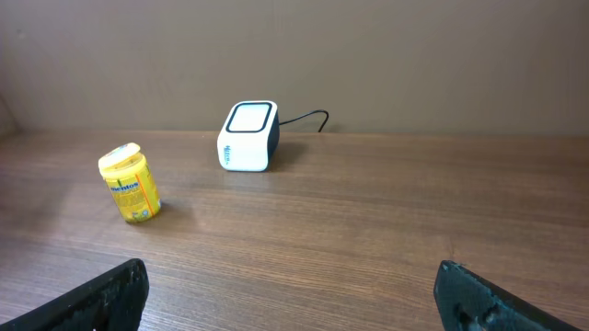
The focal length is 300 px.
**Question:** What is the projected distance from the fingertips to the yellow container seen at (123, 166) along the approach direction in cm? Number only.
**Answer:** 27.3

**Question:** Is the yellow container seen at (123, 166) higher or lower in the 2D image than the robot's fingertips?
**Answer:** higher

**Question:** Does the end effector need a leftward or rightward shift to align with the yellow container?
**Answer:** left

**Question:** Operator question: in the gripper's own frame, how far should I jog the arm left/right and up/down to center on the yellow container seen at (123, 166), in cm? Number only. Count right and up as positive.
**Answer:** [-21.8, -9.0]

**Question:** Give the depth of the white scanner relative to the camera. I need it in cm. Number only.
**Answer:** 50.6

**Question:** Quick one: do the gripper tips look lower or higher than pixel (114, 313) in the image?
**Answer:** higher

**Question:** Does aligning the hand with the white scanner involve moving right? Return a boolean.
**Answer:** false

